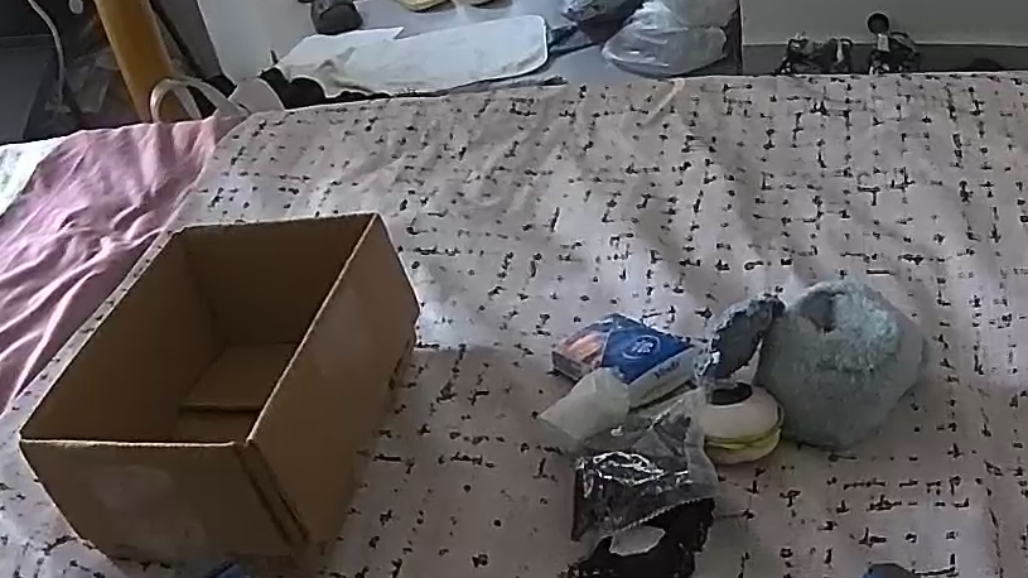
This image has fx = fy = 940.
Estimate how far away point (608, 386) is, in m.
0.48
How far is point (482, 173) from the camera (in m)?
0.75
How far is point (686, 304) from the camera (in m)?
0.58
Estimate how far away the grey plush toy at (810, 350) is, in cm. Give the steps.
Actual size ≈ 9.1 cm
Endpoints: (743, 305), (893, 406)
Size in the image = sqrt((893 - 743)^2 + (406 - 305)^2) = 181 px
Depth = focal length * actual size / size in the image = 940 * 9.1 / 181 = 47.3 cm
